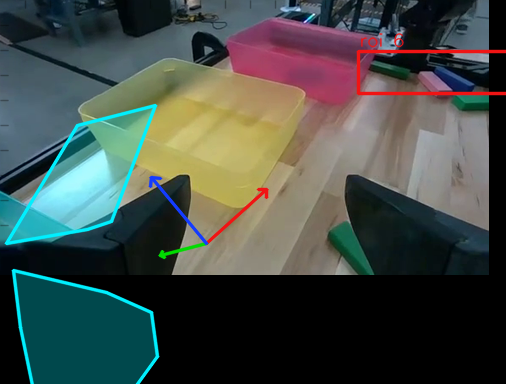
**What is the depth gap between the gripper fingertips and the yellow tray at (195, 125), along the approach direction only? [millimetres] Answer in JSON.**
{"result_mm": 314}

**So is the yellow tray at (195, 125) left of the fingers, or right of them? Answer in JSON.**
{"result": "left"}

